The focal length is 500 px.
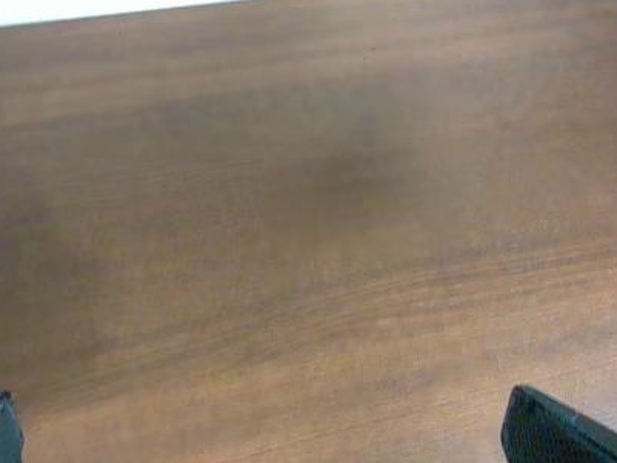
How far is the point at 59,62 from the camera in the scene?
1.631 ft

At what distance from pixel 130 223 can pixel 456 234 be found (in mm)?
284

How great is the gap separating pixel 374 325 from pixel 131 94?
0.32 m

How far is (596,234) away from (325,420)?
1.008ft

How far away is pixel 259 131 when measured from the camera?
48.5 centimetres

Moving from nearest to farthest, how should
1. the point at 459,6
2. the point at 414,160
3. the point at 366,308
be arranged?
the point at 366,308 → the point at 414,160 → the point at 459,6

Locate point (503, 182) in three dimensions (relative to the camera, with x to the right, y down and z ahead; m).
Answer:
(0.186, -0.047, 0.495)

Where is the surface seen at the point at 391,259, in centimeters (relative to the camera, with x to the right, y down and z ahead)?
(6.9, 2.4, 43.2)

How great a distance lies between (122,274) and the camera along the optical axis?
1.271ft

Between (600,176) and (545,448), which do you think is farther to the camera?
(600,176)

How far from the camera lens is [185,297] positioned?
0.39 metres

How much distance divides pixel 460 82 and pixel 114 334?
0.44m

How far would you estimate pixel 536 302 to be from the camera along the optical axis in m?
0.43

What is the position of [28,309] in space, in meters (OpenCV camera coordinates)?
(-0.213, 0.060, 0.361)

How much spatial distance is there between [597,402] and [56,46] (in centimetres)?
59.4

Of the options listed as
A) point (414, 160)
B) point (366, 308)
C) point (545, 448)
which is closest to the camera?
point (545, 448)

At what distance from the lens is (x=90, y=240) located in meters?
0.40

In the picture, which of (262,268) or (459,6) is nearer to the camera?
(262,268)

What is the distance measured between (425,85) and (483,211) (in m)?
0.16

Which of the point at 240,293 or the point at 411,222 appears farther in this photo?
the point at 411,222

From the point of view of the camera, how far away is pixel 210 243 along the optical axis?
413 mm

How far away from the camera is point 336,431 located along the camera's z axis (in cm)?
35.1

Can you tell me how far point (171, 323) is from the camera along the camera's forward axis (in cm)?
37.3
